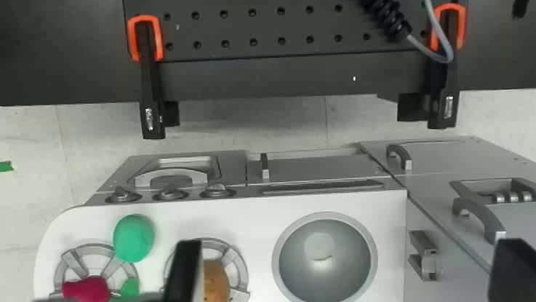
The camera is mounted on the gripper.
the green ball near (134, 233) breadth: 5.9 cm
